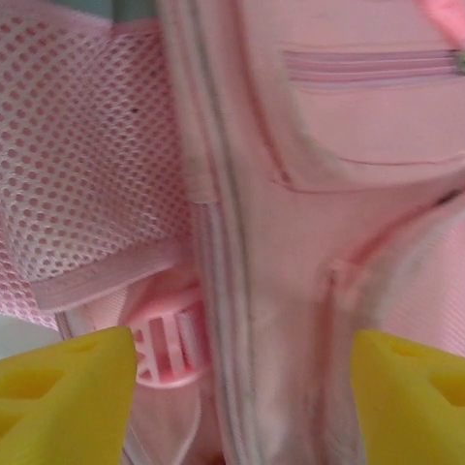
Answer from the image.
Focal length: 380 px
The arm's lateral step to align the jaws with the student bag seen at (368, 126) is 4.0 centimeters right.
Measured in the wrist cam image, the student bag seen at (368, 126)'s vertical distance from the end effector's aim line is 4.1 centimeters up.
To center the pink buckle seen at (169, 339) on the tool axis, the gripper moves 2.6 centimeters left and 2.5 centimeters down.
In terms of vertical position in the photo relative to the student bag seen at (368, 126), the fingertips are further down.
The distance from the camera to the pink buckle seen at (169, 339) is 13.2 centimeters.
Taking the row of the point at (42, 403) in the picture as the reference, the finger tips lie above it.
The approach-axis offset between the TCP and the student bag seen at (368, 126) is 5.8 centimeters.
